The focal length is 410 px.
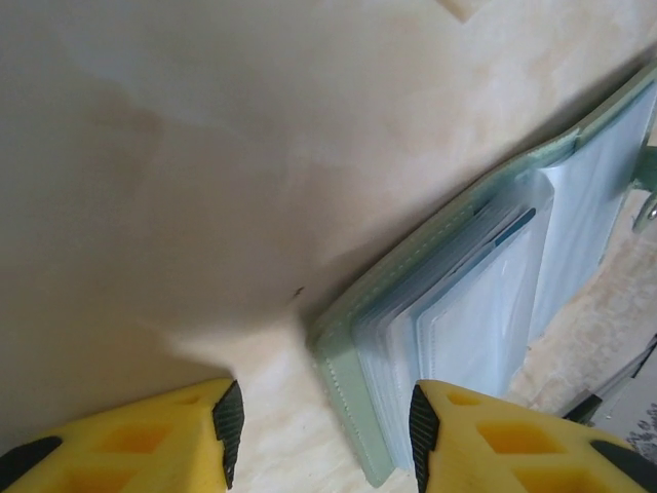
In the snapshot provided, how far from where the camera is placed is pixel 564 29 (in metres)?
0.102

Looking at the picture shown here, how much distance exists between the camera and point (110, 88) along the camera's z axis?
0.169 feet

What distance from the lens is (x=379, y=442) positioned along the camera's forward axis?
0.140 m

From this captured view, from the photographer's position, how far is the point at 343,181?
82 millimetres

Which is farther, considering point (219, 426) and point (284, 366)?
point (284, 366)

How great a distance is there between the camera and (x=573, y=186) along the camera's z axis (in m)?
0.128

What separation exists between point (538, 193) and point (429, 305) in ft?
0.158

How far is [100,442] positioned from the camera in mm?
63

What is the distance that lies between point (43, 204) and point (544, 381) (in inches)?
11.88

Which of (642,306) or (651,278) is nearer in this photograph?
(651,278)

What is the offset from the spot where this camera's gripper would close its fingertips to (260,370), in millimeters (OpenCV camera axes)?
(-15, -6, 0)

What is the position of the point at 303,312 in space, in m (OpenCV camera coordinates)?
(-0.004, 0.014, 0.093)

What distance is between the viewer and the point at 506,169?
4.40 inches

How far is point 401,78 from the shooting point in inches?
3.10

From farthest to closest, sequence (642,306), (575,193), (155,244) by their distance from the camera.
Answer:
(642,306), (575,193), (155,244)

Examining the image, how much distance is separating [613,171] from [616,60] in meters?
0.039

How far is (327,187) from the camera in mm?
81

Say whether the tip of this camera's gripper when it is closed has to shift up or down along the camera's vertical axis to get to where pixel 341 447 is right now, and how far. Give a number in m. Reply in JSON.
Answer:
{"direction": "down", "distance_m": 0.033}

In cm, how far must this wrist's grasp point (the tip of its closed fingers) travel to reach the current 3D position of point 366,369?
1.6

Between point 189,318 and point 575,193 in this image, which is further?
point 575,193

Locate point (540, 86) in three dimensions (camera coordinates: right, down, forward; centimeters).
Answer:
(5.9, -4.4, 10.8)

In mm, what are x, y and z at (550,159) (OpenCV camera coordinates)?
(68, -27, 119)

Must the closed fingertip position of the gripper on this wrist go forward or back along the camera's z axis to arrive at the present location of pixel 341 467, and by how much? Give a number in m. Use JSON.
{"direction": "forward", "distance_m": 0.051}

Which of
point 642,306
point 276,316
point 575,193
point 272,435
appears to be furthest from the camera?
point 642,306

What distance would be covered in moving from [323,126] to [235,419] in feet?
0.213

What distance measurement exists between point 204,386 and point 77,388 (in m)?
0.023
